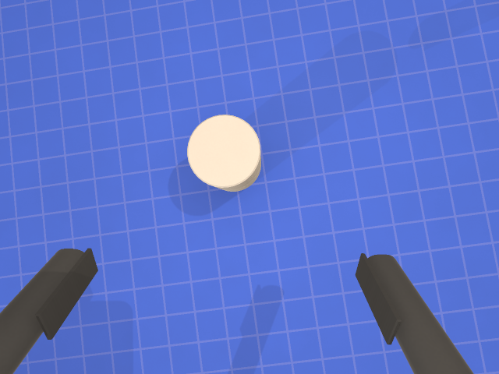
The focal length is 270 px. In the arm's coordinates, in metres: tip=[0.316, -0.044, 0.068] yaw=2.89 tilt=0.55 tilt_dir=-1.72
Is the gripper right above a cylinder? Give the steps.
Cylinder: pixel (225, 153)
Going straight down, the gripper lands at: (243, 236)
Gap right in the image ≈ -0.008 m
Gap up in the image ≈ 0.050 m
Image right, in the arm's axes = (cos(yaw), sin(yaw)) = (cos(2.89), sin(2.89)) = (-0.969, 0.249)
Image up, in the arm's axes = (-sin(yaw), cos(yaw)) = (-0.249, -0.969)
Move = gap right × image right + gap up × image up = -0.008 × (-0.969, 0.249) + 0.050 × (-0.249, -0.969) = (-0.005, -0.050) m
Goal = tip + move = (0.316, -0.044) + (-0.005, -0.050) = (0.311, -0.094) m
Length of the move = √((-0.005)² + (-0.050)²) = 0.050 m
Lined up (within 0.02 m)? 0.050 ≥ 0.02, so no
